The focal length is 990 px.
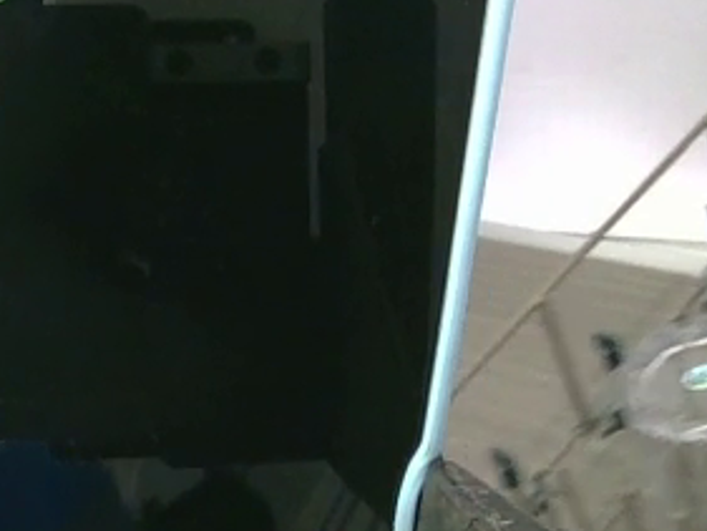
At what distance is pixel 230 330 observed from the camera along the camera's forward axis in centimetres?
13.0

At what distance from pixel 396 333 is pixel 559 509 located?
0.45 metres

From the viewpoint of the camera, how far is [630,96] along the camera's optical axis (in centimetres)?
68.7

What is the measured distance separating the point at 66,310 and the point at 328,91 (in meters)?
0.04

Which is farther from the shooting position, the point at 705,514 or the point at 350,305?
the point at 705,514

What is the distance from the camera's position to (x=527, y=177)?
808 mm

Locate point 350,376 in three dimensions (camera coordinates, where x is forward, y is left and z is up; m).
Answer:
(0.135, 0.001, -0.015)

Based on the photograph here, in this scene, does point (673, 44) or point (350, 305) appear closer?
point (350, 305)

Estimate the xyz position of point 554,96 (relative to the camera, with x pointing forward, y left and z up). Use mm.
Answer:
(732, -136, 115)

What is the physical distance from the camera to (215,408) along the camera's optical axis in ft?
0.44

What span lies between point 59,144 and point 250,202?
0.081 ft

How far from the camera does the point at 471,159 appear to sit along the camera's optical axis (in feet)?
0.41

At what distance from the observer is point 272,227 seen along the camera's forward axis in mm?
126

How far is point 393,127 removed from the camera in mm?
123

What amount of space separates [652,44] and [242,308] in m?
0.57

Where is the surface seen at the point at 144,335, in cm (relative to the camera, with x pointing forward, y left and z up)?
(12.8, 2.8, -0.9)

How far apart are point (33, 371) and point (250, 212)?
0.117ft

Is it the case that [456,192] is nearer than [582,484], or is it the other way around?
[456,192]

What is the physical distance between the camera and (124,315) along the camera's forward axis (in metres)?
0.13

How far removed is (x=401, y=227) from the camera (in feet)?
0.42

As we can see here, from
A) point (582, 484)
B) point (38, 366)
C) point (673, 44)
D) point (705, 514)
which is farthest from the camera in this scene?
point (673, 44)

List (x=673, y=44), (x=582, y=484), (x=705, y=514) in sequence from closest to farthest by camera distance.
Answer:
(x=705, y=514)
(x=582, y=484)
(x=673, y=44)

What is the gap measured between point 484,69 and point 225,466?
0.205 ft
